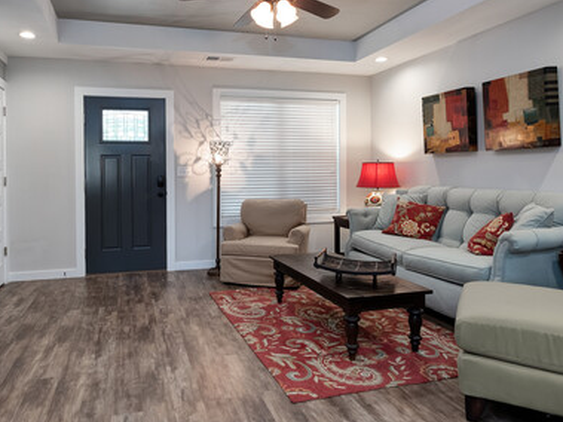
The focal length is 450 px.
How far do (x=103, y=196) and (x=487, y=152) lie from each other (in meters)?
3.94

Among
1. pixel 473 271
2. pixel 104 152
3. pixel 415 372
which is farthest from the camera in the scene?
pixel 104 152

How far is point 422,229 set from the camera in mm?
4473

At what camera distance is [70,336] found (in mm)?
3203

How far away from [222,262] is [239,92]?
81.9 inches

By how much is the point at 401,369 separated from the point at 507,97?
256 cm

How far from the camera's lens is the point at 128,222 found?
16.5 ft

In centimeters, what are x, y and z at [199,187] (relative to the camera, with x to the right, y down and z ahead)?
(-98, -28, 529)

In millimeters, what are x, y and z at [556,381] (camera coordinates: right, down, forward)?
(1151, 710, 2104)

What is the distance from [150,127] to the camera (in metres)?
5.04

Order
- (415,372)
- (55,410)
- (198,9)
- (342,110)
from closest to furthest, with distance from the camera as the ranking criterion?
(55,410)
(415,372)
(198,9)
(342,110)

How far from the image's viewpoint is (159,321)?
3.56m

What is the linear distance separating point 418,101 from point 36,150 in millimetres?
4218

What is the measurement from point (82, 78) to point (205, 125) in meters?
1.47

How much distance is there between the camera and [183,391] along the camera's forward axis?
8.18 ft

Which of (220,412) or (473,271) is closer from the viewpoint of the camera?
(220,412)

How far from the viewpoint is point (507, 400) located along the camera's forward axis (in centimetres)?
220

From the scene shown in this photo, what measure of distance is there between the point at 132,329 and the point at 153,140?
7.90 feet

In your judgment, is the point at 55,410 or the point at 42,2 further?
the point at 42,2

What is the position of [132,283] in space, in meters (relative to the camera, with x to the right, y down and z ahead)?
(-1.56, 0.74, 4.67)

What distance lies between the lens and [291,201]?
16.8ft

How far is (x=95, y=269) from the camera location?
16.3 ft
